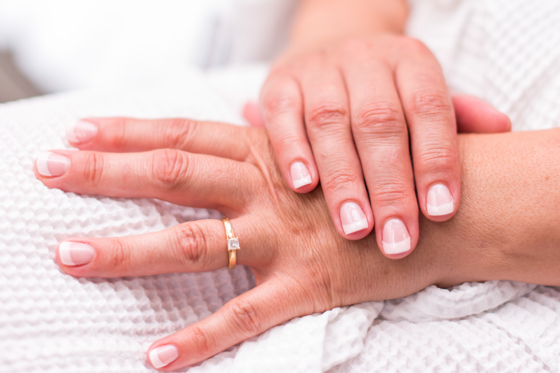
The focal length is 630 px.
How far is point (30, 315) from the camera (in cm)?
21.4
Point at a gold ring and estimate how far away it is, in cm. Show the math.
Location: (231, 243)
Opposite edges: (227, 218), (234, 267)
Size in the image = √((234 - 227)² + (267 - 218)²) = 49 px
Physical size ≈ 1.9 cm
Distance from the camera = focal length × physical size / size in the image = 630 × 1.9 / 49 = 24.4 cm
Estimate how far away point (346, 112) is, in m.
0.26
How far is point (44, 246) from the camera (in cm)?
22.6
